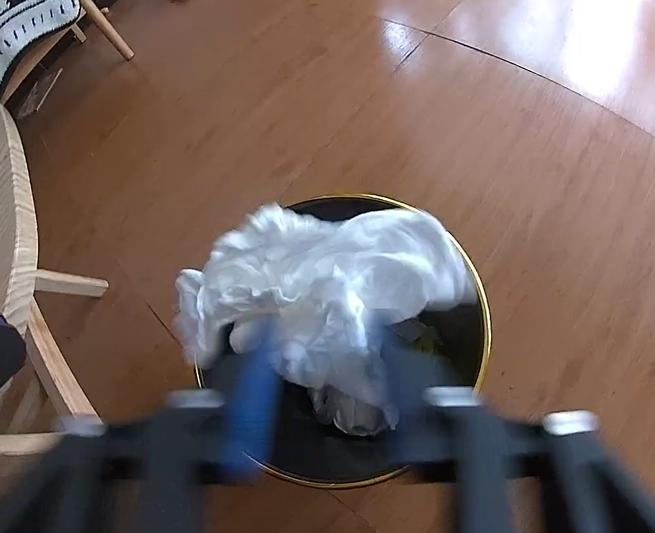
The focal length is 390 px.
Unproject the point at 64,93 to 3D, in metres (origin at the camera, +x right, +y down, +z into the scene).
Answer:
(-1.003, -0.630, 1.120)

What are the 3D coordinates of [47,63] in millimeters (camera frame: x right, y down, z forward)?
(-1327, -914, 1288)

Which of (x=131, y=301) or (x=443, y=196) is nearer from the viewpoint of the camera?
(x=443, y=196)

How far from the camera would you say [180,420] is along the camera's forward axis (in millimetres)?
74

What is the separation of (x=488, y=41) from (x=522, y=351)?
62.7cm

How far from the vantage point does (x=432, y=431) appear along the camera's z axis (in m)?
0.073

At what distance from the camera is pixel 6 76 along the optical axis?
2.276 feet

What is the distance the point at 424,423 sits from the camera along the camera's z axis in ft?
0.245

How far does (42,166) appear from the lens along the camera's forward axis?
3.193 ft

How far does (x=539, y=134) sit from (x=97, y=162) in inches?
40.10

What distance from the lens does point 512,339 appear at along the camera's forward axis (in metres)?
0.486

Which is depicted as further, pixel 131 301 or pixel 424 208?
pixel 131 301

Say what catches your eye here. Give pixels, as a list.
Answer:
- crumpled white tissue (324, 284)

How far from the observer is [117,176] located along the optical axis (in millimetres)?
820

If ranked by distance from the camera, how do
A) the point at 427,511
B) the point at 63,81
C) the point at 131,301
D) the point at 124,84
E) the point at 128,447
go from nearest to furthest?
the point at 128,447
the point at 427,511
the point at 131,301
the point at 124,84
the point at 63,81

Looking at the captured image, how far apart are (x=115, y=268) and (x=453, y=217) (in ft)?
2.140

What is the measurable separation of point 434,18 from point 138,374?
38.10 inches

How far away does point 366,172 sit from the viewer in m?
0.638
